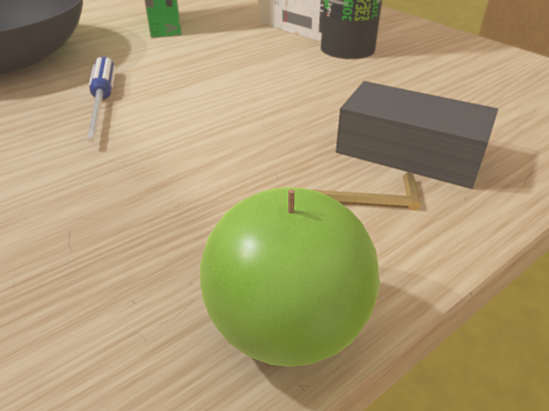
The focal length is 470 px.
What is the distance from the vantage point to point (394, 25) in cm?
57.6

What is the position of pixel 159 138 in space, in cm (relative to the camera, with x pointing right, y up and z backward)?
(-9.0, 5.3, -37.0)

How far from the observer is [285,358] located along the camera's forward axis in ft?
0.603

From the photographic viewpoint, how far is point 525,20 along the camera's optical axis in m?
2.015

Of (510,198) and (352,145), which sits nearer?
(510,198)

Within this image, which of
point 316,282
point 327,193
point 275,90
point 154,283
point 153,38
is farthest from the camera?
point 153,38

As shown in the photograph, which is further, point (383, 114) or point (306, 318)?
point (383, 114)

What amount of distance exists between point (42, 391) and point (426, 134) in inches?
10.32

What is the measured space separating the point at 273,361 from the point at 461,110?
231 millimetres

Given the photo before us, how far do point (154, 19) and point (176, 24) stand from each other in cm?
2.4

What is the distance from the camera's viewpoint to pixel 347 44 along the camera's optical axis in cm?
48.3

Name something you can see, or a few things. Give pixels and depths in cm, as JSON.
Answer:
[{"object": "hex key", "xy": [380, 199], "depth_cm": 30.0}, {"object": "block", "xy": [415, 132], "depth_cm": 31.3}]

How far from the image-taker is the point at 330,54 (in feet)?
1.633

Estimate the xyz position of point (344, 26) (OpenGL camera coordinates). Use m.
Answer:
(0.071, 0.181, -0.473)

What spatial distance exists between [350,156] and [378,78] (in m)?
0.146

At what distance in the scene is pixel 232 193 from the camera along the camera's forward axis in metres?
0.314

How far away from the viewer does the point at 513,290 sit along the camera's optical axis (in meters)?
1.127

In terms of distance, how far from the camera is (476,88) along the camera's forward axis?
1.440 feet
